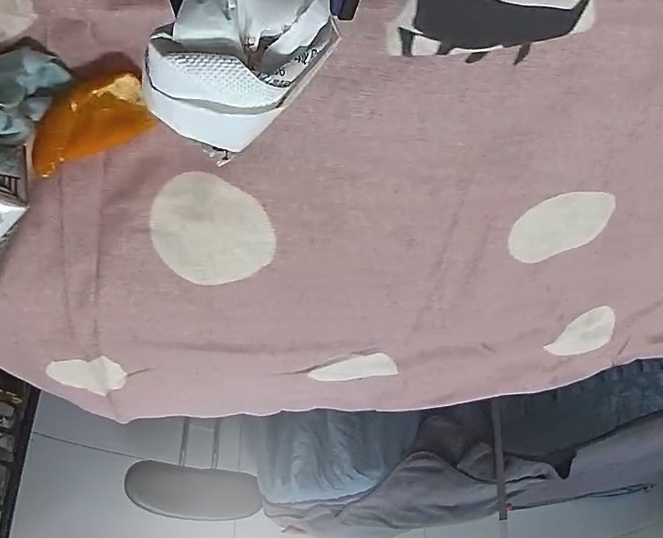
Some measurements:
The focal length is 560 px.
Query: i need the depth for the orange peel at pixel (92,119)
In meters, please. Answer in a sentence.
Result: It's 0.238 meters away.
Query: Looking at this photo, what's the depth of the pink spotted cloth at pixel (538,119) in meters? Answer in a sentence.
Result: It's about 0.227 meters away.
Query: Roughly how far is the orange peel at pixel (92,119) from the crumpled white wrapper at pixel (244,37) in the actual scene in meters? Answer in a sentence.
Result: My estimate is 0.171 meters.
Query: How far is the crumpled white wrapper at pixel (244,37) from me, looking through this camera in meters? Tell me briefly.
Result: Roughly 0.098 meters from the viewpoint.
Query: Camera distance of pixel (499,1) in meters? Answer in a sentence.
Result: I'd estimate 0.146 meters.
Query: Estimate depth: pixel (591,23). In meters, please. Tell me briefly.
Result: Roughly 0.153 meters from the viewpoint.
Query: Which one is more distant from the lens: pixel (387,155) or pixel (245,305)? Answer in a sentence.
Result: It's pixel (245,305).
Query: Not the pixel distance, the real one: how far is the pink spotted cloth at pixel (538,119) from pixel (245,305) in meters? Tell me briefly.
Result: approx 0.193 meters
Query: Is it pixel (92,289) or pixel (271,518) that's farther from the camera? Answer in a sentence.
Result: It's pixel (271,518).
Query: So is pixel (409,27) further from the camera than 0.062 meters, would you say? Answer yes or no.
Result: yes
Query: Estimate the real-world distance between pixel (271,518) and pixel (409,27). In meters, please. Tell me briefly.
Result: 1.280 meters
